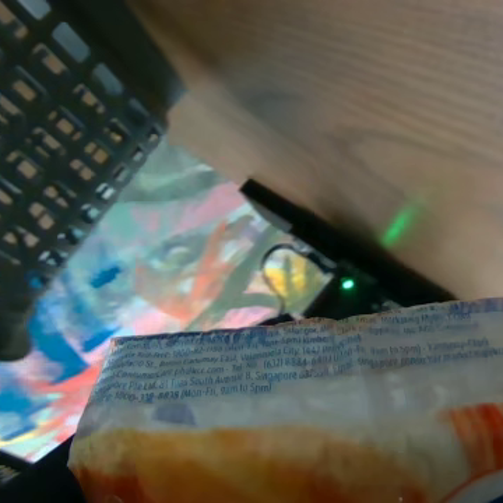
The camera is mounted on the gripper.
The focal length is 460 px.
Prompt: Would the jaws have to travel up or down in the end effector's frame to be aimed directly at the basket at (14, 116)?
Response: up

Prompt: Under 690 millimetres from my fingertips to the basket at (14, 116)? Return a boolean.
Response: true

